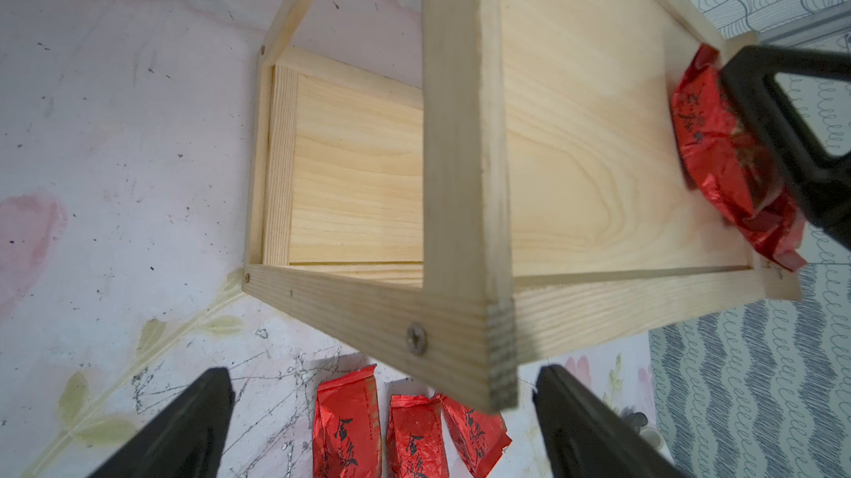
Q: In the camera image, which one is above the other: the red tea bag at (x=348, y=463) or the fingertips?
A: In the camera image, the fingertips are above the red tea bag at (x=348, y=463).
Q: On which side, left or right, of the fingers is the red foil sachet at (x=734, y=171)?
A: Pretty sure it's right.
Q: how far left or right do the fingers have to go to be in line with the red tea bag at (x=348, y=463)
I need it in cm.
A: For the red tea bag at (x=348, y=463): 2.7 centimeters to the left.
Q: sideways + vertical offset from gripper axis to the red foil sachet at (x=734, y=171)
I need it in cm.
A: Aligning the claw with the red foil sachet at (x=734, y=171) in the gripper frame takes 17.8 centimeters to the right and 2.0 centimeters up.
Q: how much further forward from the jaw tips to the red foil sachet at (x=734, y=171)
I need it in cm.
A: Estimated 9.6 centimeters.
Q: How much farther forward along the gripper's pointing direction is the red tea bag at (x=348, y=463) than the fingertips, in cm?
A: Something like 7.9 centimeters.
